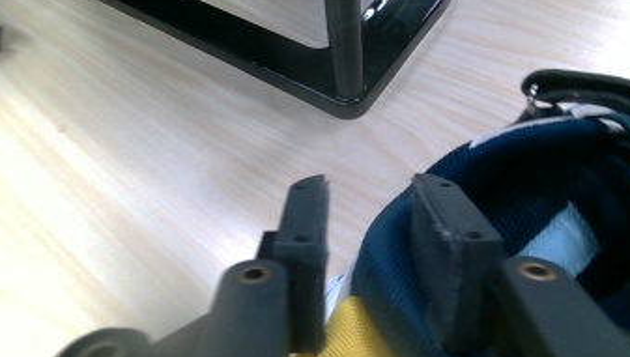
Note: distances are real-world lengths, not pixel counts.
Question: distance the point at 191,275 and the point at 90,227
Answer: roughly 2.6 inches

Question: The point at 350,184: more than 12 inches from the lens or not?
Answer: no

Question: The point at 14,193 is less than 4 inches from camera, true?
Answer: no

